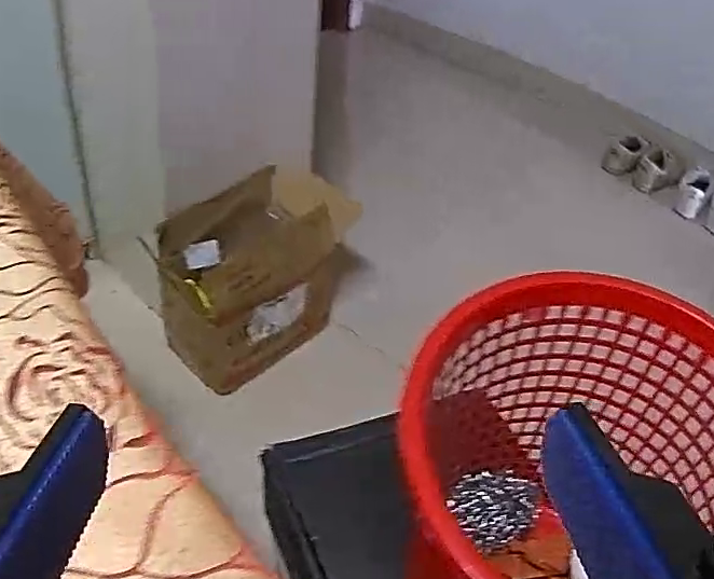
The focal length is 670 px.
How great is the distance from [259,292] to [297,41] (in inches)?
15.70

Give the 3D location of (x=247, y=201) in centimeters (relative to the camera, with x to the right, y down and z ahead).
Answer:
(-18.1, -14.6, 108.6)

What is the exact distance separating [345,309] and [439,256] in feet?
0.857

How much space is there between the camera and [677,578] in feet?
0.234

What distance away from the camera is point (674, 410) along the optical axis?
1.136 ft

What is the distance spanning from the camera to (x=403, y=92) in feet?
6.376

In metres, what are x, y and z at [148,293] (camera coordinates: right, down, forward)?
(-0.381, 0.011, 1.177)

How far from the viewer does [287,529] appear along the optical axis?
0.434 m

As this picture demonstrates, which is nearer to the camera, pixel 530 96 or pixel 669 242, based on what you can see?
pixel 669 242

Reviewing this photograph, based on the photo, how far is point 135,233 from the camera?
110.4 centimetres

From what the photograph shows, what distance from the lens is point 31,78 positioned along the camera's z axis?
94.8cm

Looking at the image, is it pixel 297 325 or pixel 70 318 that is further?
pixel 297 325

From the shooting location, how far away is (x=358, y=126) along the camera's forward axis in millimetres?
1763

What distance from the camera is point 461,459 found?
1.277 ft

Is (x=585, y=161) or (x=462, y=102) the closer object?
(x=585, y=161)

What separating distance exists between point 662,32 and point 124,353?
5.246 feet

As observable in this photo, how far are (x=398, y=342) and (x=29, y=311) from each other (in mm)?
958
